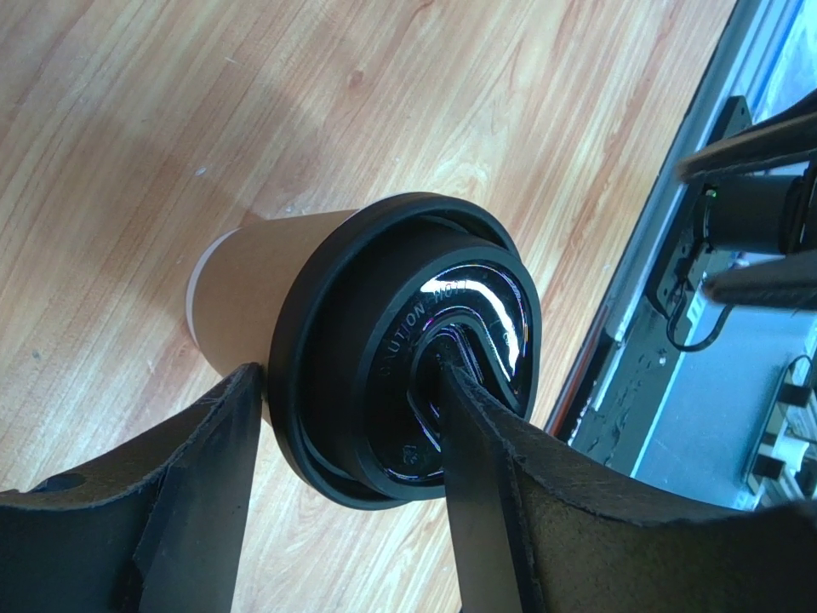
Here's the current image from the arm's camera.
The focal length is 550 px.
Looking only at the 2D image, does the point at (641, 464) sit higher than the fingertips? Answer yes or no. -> No.
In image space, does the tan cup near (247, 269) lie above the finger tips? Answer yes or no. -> Yes.
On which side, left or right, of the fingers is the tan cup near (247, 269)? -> Left.
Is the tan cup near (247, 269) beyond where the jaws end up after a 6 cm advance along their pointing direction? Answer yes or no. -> No.
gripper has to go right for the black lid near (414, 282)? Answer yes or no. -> Yes.
